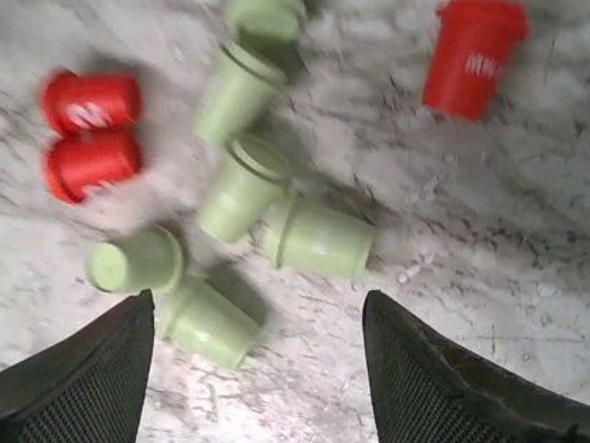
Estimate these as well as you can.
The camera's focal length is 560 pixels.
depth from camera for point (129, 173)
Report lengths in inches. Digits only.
10.8
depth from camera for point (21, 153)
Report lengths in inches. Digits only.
12.5
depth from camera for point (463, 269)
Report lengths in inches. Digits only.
9.4
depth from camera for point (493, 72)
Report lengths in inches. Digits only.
8.5
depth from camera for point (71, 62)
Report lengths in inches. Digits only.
12.1
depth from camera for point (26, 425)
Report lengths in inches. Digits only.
2.6
